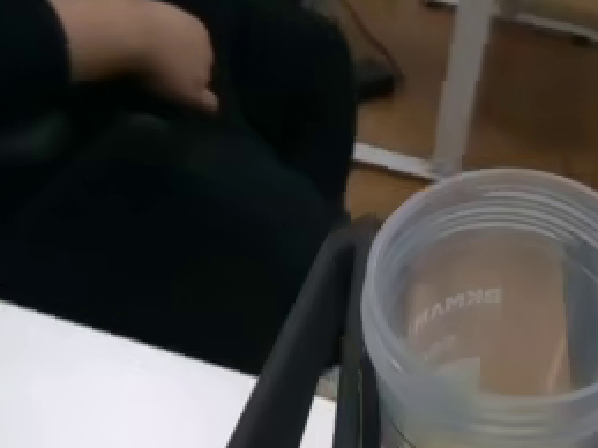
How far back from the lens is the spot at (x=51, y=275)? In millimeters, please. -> 634 mm
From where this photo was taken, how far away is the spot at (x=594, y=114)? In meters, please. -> 1.973 m
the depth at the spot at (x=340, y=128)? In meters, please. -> 1.088 m
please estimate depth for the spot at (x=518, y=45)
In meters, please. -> 2.263 m
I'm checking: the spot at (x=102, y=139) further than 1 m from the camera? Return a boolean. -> false
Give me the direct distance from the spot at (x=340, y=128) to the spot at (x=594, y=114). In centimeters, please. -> 116.8 cm
